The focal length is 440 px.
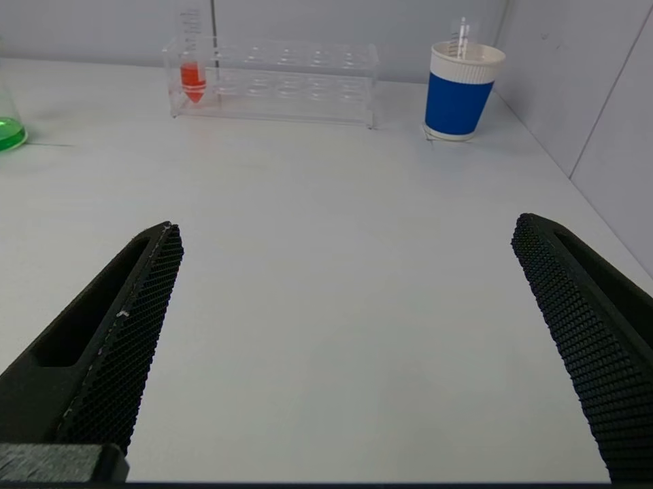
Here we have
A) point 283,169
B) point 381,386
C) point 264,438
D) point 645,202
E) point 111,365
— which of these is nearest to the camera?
point 111,365

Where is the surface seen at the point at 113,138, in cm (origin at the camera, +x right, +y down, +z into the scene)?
(-22.5, -11.2, 45.9)

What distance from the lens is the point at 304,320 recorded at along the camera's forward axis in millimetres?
280

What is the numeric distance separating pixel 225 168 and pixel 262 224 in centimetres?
9.7

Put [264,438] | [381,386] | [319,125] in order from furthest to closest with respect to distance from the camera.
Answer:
[319,125] > [381,386] > [264,438]

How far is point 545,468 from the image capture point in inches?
8.51

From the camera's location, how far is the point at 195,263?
1.032 feet

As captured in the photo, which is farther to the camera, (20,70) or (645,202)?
(20,70)

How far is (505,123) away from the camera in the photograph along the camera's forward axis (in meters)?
0.561

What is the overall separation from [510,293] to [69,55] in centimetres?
69.4

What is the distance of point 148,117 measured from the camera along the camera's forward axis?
1.656 feet

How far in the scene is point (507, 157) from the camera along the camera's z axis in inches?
19.06

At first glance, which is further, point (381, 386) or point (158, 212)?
point (158, 212)

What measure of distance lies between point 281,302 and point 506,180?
27.9 cm

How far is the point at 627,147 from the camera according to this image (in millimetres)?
380

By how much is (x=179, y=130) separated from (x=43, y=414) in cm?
46.1

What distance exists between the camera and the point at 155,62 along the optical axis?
662 millimetres

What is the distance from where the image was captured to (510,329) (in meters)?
0.287

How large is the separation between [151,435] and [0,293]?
6.06 inches

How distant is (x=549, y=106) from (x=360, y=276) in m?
0.346

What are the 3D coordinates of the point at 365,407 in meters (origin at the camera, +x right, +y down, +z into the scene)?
(0.021, 0.087, 0.234)

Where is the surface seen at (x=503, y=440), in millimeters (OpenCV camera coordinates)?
(90, 100, 226)

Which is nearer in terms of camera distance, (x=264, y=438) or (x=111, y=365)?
(x=111, y=365)
